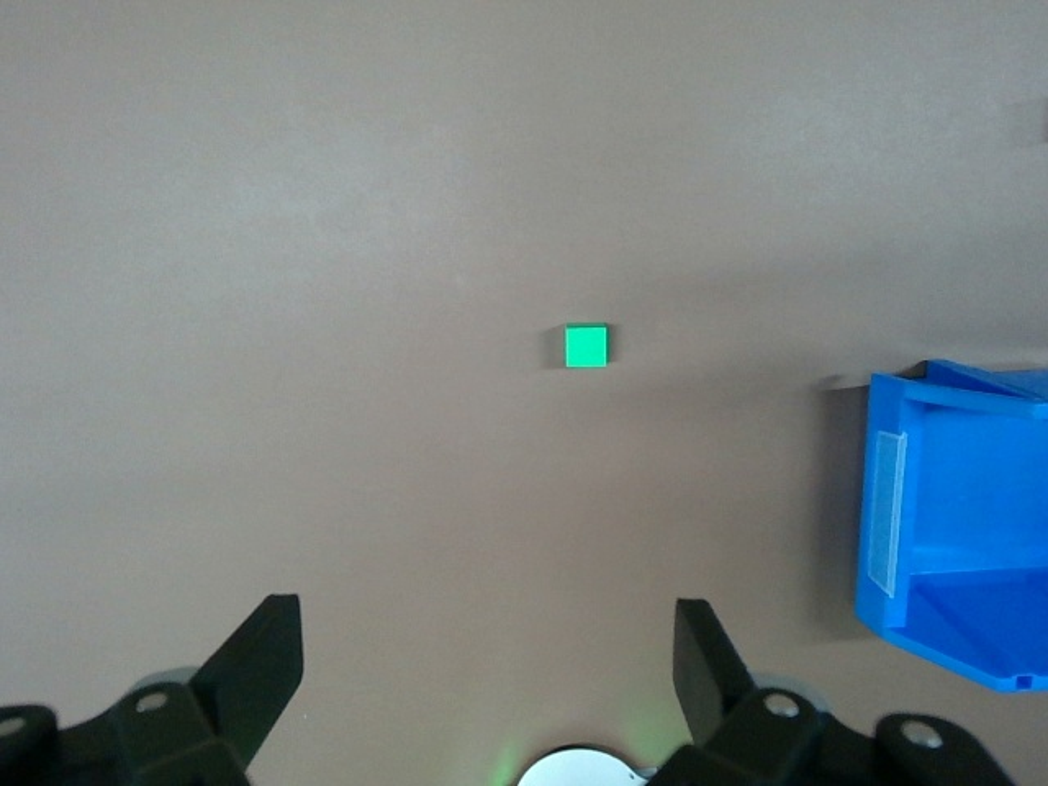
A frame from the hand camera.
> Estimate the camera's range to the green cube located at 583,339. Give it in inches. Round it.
22in from the camera.
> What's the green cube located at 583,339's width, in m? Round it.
Just about 0.04m.
